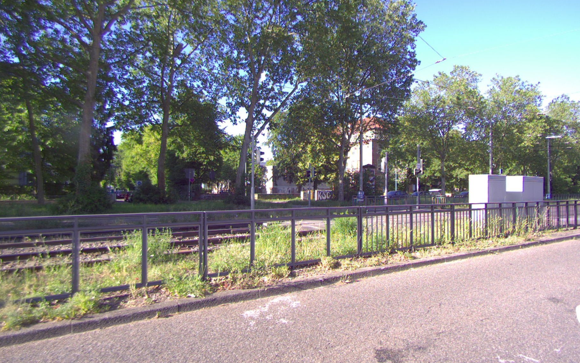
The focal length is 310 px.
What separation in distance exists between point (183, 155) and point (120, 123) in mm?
20645

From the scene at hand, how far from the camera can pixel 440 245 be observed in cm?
683

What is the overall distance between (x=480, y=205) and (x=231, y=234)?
6939mm

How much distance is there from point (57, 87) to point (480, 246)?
20.0m

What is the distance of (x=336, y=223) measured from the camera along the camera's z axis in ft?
23.1

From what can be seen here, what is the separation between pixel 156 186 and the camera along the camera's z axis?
2329 cm

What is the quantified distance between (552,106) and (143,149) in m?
73.9

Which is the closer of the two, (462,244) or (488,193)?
(462,244)

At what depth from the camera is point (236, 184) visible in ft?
74.3

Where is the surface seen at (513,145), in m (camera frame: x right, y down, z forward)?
(32.63, -5.01, 46.23)

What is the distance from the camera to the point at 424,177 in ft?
224

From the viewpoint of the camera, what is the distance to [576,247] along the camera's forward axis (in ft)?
24.9

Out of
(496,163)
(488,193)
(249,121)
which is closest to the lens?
(488,193)

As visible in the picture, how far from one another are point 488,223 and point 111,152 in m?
46.7

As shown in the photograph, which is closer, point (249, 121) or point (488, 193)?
point (488, 193)

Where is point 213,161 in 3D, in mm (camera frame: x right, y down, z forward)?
(-10616, -2639, 43178)

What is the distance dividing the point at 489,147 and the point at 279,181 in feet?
137

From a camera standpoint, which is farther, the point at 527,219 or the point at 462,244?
the point at 527,219

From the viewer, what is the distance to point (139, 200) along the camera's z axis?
2150 cm

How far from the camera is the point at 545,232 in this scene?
8973mm

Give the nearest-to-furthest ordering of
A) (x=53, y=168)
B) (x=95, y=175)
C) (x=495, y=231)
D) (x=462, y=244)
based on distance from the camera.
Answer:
(x=462, y=244) → (x=495, y=231) → (x=53, y=168) → (x=95, y=175)

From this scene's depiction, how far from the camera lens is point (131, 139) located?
6194 cm

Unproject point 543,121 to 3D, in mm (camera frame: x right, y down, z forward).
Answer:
(41947, -9550, 52586)
